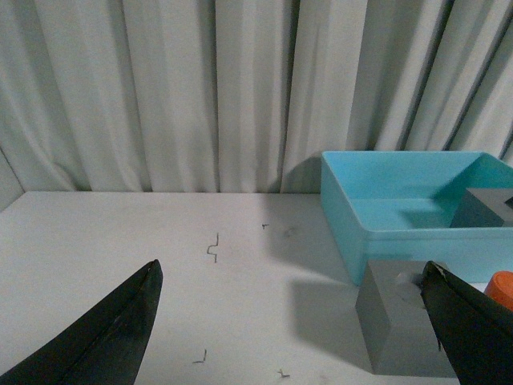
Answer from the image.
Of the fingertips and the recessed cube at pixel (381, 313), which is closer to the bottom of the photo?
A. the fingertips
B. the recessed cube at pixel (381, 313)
B

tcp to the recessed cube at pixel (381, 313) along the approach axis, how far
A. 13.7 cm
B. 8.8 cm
A

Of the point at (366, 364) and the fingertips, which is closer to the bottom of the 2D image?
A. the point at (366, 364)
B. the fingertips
A

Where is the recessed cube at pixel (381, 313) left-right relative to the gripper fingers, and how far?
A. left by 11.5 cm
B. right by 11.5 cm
B

